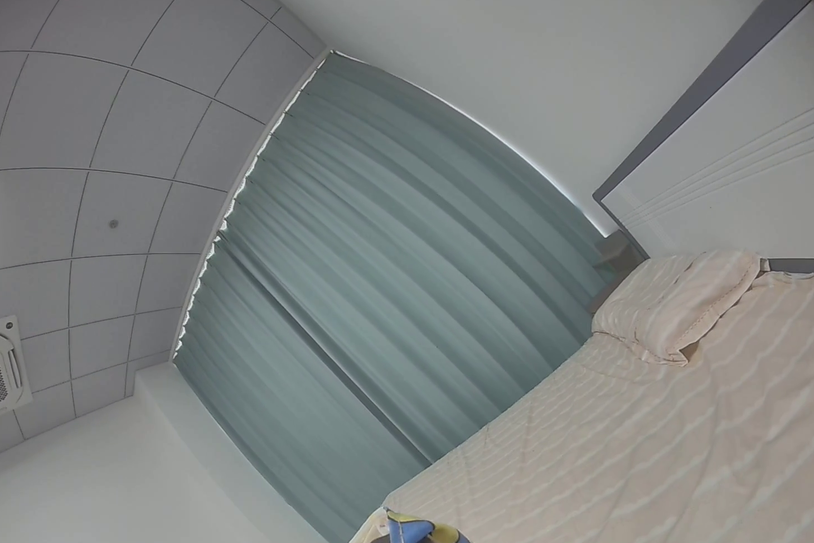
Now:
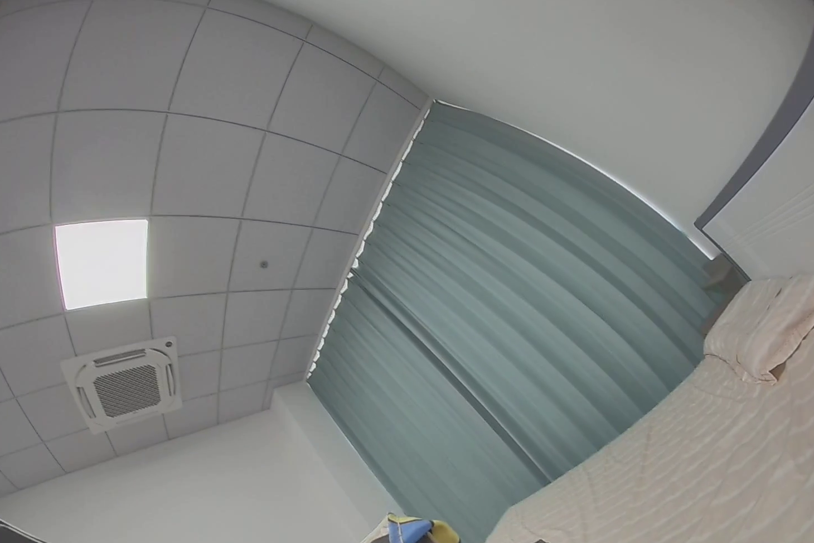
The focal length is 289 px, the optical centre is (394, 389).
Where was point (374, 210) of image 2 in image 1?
[247, 165]
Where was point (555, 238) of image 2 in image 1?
[439, 203]
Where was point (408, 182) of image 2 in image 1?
[288, 136]
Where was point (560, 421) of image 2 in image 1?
[437, 399]
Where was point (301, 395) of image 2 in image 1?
[167, 378]
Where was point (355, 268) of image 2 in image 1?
[223, 230]
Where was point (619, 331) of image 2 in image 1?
[501, 306]
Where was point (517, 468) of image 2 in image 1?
[398, 452]
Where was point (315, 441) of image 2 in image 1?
[182, 430]
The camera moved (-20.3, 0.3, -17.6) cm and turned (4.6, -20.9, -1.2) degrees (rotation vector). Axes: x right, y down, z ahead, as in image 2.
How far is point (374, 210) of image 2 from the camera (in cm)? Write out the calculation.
Same point in image 1: (247, 165)
Lens distortion: too large to triangulate
Estimated depth ≈ 232.4 cm
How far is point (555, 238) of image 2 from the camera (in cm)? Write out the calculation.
Same point in image 1: (439, 203)
Lens distortion: too large to triangulate
Estimated depth ≈ 152.3 cm
